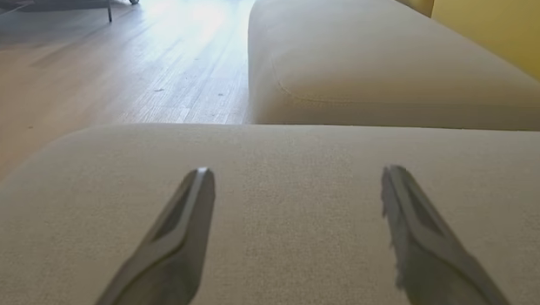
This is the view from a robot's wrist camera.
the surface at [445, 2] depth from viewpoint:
153.2 cm
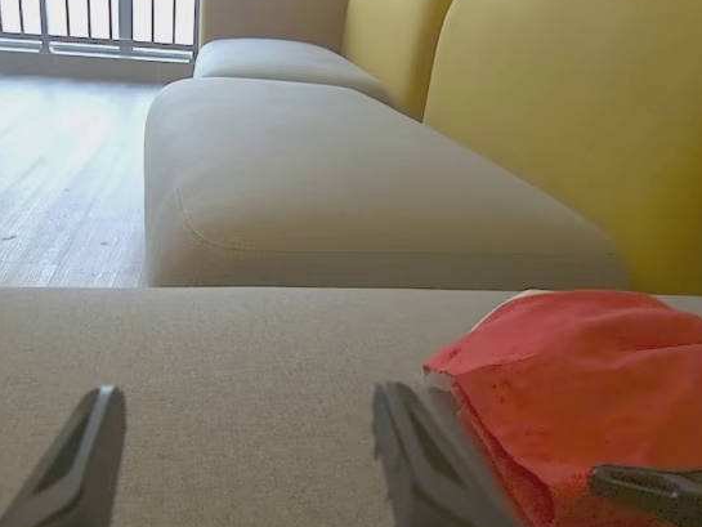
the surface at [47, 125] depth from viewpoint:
254.0 cm
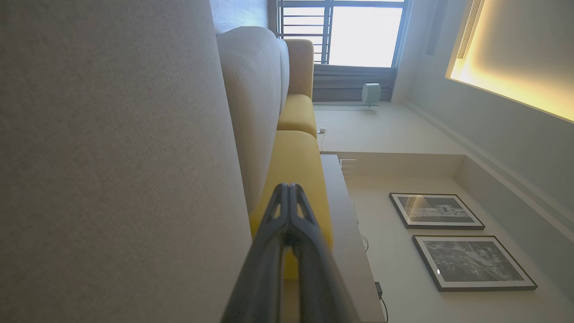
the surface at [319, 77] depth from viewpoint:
373.5 cm
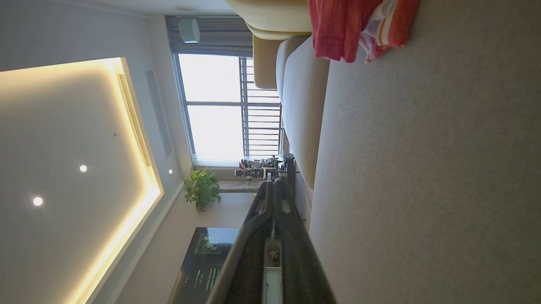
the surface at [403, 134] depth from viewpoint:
17.4 cm
